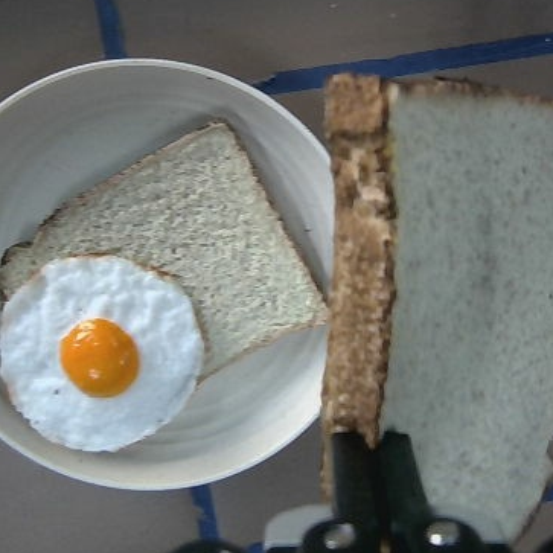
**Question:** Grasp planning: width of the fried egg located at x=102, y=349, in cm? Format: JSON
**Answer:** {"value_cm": 9.0}

